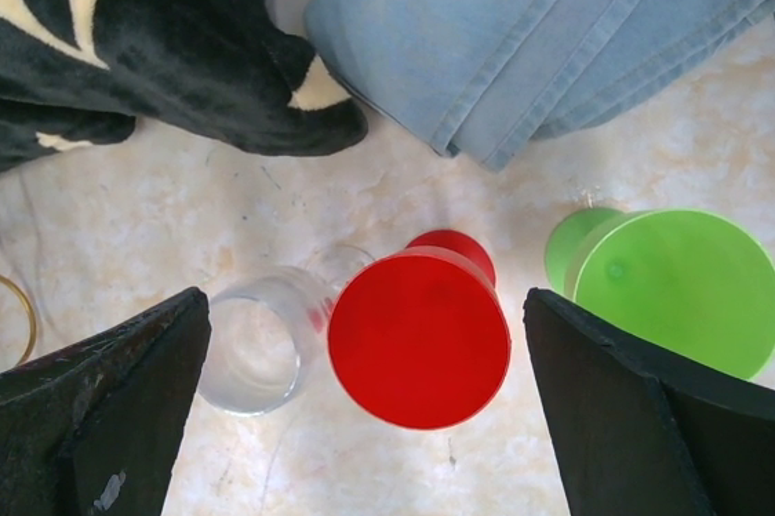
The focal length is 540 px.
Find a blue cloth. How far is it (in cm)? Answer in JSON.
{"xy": [501, 21], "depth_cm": 35.1}
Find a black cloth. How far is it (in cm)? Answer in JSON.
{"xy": [99, 8], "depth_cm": 28.6}
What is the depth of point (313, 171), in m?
0.423
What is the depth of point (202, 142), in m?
0.439
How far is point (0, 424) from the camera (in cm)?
6.6
